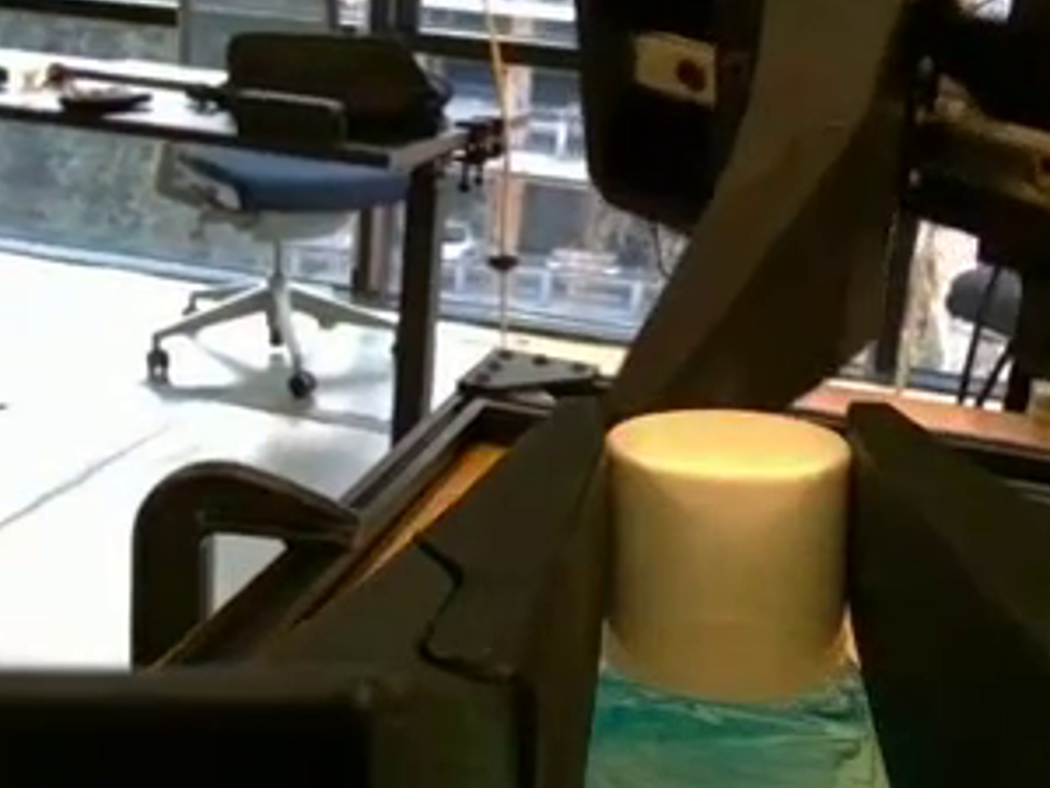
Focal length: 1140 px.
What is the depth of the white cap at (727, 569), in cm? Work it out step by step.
Actual size ≈ 2.5 cm
Endpoints: (727, 411), (727, 698)
Apparent size = 698 - 411 = 287 px
Depth = focal length × actual size / apparent size = 1140 × 2.5 / 287 = 9.9 cm
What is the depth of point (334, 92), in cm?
190.7
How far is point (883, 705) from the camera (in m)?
0.088
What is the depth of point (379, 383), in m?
2.874
